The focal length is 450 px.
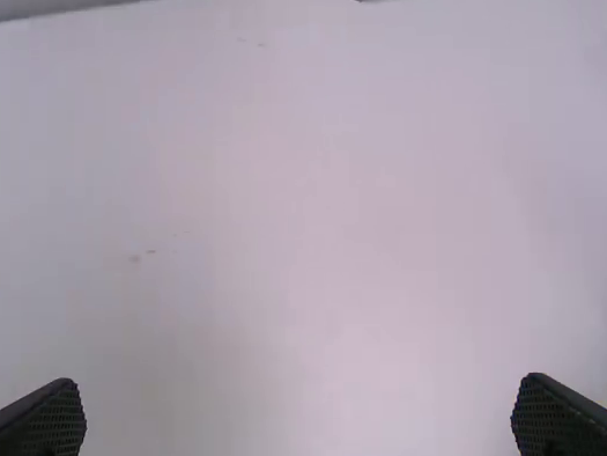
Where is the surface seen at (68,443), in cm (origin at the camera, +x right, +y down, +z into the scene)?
(-4.7, 4.3, 8.8)

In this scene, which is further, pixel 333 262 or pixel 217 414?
pixel 333 262

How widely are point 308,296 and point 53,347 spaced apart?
0.148m

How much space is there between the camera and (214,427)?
0.823 ft

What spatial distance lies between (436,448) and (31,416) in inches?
9.87

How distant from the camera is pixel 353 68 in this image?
32.9 cm

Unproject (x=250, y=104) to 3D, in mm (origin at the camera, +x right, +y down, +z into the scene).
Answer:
(-36, -84, 309)

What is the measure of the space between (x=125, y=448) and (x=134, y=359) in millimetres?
47

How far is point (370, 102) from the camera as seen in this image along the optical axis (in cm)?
32.4

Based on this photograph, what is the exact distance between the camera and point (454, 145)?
326mm

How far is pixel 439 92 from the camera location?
336 mm

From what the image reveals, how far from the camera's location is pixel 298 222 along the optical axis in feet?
0.956

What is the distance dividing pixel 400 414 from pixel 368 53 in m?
0.250

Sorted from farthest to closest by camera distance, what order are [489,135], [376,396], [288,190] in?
[489,135], [288,190], [376,396]

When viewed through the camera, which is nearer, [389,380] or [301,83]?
[389,380]

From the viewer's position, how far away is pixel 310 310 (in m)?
0.278

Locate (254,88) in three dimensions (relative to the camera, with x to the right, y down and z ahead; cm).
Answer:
(-3.3, -9.6, 31.2)

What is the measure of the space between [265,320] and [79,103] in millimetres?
183

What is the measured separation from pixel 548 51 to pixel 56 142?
1.218ft

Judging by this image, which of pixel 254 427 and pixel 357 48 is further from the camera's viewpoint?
pixel 357 48

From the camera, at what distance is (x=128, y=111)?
0.962 ft

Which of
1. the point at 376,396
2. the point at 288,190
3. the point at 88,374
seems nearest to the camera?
the point at 88,374

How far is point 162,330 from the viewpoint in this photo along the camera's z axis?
0.260m
